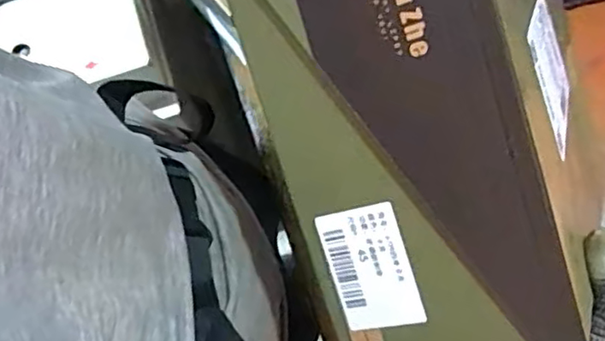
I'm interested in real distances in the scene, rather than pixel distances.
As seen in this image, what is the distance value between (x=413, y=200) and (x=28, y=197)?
16.9 centimetres

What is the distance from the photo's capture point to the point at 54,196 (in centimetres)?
27.7

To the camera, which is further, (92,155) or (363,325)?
(363,325)

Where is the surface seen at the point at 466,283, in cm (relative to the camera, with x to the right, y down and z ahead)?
(8.0, 5.5, 29.9)

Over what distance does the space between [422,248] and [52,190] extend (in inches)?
6.70

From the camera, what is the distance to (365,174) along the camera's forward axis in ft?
1.020

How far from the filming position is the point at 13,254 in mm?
262

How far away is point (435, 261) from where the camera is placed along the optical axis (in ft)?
1.000

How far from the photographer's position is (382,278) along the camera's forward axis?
32.1 cm

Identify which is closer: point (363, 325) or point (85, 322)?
point (85, 322)

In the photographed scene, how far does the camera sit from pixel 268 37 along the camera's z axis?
316 mm

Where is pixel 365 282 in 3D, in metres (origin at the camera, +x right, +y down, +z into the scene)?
(0.033, 0.058, 0.325)

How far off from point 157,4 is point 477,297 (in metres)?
0.787

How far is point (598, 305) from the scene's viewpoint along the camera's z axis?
0.324 metres

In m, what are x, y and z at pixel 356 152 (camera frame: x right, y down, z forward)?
(0.027, -0.009, 0.311)

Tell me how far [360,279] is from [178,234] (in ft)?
0.326

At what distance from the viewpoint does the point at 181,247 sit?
1.113ft

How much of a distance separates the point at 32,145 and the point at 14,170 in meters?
0.013

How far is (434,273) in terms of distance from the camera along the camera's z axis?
30.7cm
